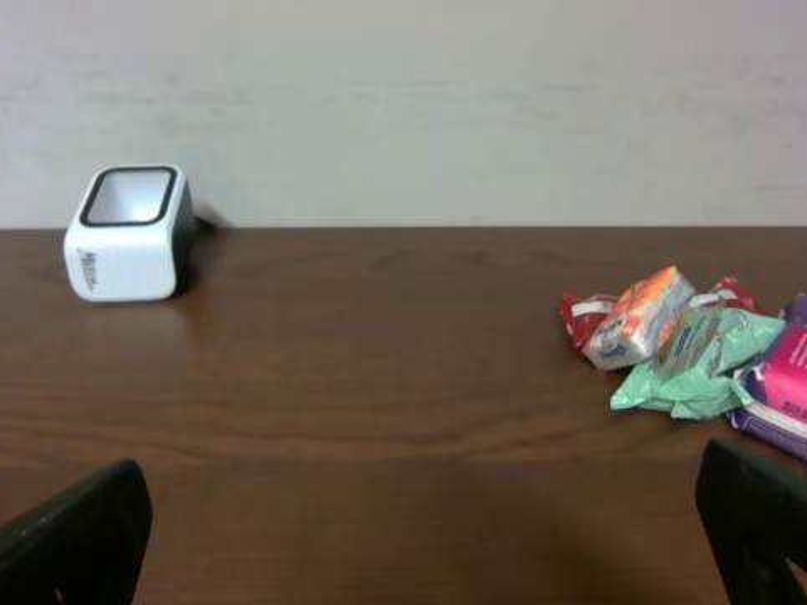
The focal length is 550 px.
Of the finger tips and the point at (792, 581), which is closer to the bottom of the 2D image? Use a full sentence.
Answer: The point at (792, 581) is nearer the bottom of the 2D image than the finger tips.
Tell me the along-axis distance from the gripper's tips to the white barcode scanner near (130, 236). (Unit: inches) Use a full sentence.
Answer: The axial distance from the jaws to the white barcode scanner near (130, 236) is 13.9 inches.
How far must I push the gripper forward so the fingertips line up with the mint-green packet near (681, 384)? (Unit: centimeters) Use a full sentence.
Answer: The mint-green packet near (681, 384) lies ahead of the gripper tips, along the gripper axis, by 21.3 centimeters.
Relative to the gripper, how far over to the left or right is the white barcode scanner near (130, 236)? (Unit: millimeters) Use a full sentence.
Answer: The lateral move that lines the hand up with the white barcode scanner near (130, 236) is 232 millimeters left.
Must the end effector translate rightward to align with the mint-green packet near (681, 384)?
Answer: Yes
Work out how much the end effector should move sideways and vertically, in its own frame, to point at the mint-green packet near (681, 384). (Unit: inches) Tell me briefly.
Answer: Shift 6.5 inches right and 4.5 inches down.
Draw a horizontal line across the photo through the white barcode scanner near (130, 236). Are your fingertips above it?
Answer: No.
